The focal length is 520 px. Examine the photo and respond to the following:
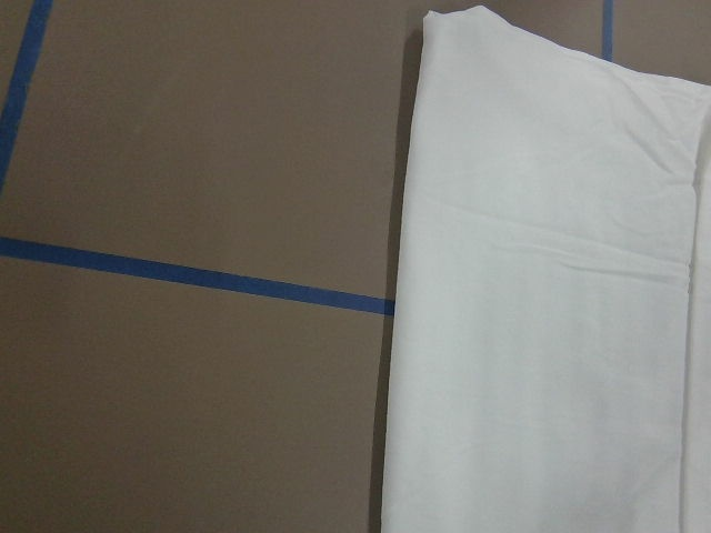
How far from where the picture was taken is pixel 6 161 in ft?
0.932

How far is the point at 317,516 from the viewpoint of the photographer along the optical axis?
11.84 inches

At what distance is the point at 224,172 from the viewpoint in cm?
31.7

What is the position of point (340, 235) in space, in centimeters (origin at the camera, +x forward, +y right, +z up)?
(33.1, -1.0, 2.2)

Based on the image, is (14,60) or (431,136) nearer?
(14,60)

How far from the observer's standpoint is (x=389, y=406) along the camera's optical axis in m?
0.321

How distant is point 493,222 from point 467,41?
0.135m

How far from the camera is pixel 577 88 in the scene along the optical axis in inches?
15.83

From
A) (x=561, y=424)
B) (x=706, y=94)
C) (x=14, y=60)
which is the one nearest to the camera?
(x=14, y=60)

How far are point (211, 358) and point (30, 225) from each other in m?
0.122

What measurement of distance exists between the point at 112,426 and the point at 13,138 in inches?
6.67

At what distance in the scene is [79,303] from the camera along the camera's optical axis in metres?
0.283

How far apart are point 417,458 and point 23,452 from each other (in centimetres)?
21.7

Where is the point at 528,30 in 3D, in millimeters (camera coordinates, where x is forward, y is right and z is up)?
(400, 133, 185)

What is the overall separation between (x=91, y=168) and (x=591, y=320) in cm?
34.3

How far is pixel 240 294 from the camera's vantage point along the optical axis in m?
0.307

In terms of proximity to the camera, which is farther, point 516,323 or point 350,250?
point 516,323

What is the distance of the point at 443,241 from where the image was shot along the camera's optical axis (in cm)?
34.9

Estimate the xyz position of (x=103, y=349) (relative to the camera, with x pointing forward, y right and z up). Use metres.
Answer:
(0.283, -0.138, -0.044)

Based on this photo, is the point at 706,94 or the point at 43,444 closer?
the point at 43,444

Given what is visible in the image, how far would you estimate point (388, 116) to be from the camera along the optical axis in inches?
13.93

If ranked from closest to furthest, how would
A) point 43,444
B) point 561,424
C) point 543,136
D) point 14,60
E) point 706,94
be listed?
point 43,444 < point 14,60 < point 561,424 < point 543,136 < point 706,94

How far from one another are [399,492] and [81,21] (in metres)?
0.341
